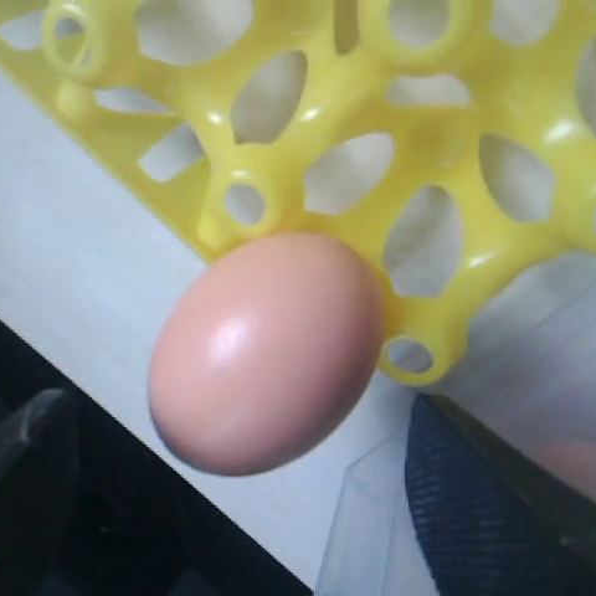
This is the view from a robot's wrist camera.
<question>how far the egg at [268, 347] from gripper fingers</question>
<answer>roughly 2.7 centimeters</answer>
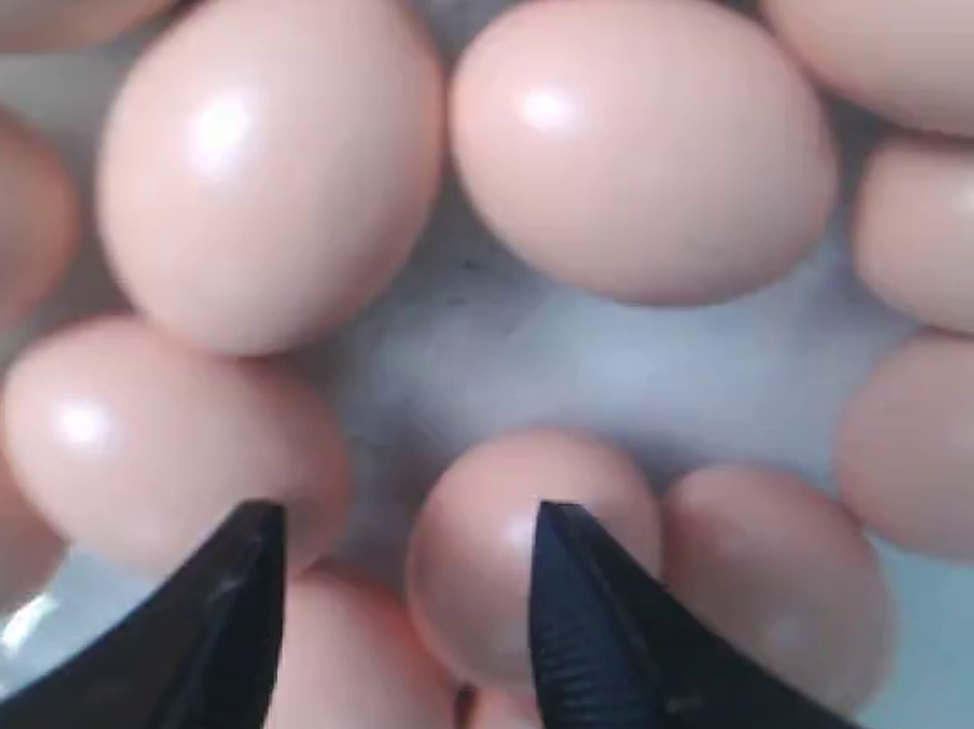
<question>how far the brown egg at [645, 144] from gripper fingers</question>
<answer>roughly 6.4 centimeters</answer>
